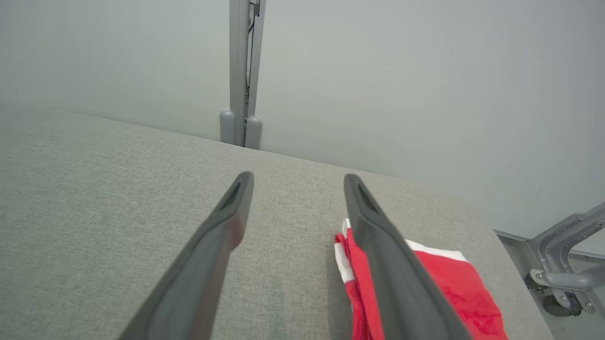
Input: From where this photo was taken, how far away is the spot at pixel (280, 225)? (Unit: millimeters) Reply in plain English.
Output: The spot at pixel (280, 225) is at a depth of 236 mm.
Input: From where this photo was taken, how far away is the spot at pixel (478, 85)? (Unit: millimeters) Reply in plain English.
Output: The spot at pixel (478, 85) is at a depth of 478 mm.
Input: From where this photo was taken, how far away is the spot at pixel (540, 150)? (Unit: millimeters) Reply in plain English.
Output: The spot at pixel (540, 150) is at a depth of 567 mm.
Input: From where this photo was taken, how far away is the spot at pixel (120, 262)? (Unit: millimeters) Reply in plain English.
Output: The spot at pixel (120, 262) is at a depth of 176 mm.
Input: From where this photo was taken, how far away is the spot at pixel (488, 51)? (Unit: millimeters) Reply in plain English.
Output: The spot at pixel (488, 51) is at a depth of 431 mm.
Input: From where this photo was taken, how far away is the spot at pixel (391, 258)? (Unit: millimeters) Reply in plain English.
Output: The spot at pixel (391, 258) is at a depth of 66 mm.
